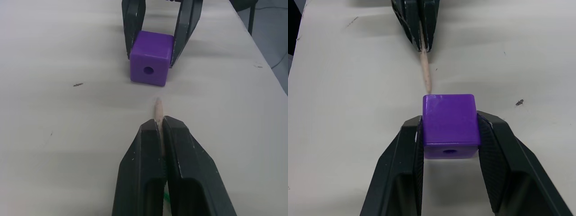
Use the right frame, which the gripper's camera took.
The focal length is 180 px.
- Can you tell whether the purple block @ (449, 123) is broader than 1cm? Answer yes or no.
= yes
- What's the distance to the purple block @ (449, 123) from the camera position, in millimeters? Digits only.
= 85
